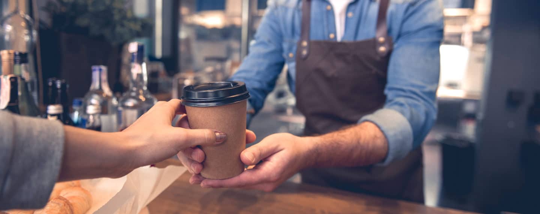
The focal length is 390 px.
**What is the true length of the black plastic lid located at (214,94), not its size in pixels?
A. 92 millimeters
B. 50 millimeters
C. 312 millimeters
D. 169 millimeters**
A

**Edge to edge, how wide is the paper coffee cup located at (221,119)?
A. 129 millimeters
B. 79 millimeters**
B

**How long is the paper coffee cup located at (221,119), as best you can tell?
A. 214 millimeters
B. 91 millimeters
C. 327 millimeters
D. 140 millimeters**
D

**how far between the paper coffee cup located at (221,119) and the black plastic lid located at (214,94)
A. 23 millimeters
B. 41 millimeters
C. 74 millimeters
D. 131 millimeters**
B

